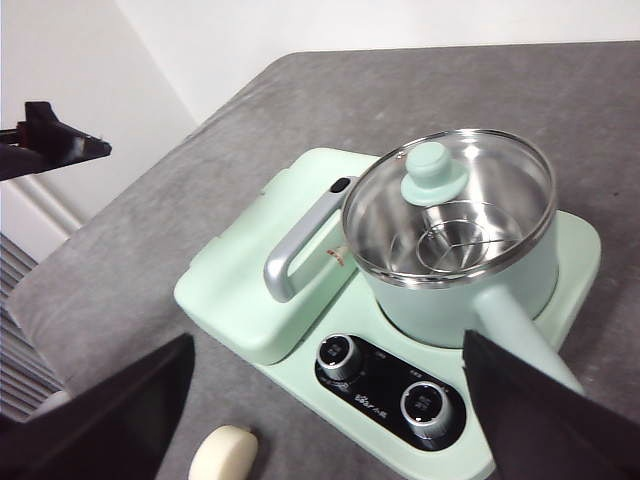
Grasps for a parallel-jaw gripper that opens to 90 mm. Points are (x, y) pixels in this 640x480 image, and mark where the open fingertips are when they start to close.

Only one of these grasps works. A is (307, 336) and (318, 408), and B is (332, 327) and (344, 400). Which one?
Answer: B

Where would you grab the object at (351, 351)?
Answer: [[337, 322], [348, 403]]

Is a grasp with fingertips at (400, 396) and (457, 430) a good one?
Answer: Yes

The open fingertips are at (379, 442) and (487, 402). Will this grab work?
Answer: Yes

